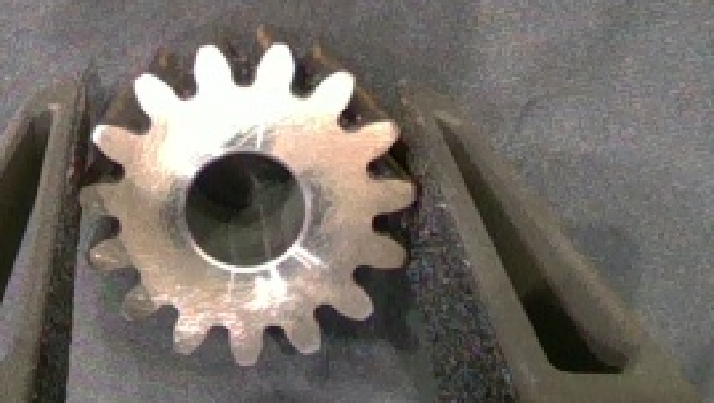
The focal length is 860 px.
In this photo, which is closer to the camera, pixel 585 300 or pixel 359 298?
pixel 585 300

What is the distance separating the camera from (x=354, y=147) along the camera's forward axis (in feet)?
0.37

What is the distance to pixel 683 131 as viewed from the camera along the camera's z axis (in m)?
0.14

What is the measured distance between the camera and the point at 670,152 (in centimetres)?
14.2

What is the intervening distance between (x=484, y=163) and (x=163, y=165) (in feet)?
0.13

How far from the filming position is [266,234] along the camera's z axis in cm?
12.2

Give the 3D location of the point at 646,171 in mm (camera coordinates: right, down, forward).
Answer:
(42, -5, 143)

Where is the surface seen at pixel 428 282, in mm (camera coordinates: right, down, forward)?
(8, 10, 112)

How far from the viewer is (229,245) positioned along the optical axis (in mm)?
119

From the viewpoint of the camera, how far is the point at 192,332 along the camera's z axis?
116mm

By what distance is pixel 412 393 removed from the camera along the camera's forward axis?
148mm

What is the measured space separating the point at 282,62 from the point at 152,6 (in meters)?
0.03

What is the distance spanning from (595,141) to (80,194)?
0.256 feet

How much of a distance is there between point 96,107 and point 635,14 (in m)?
0.08

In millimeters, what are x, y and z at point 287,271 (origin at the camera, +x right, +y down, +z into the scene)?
(-9, 9, 116)

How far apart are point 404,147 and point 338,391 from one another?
0.04 meters

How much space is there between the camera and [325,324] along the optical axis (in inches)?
5.58

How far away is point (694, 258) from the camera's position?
14.9 centimetres

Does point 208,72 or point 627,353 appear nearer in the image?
point 627,353

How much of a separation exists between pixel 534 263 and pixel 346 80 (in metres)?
0.03

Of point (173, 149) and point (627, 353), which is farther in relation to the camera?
point (173, 149)
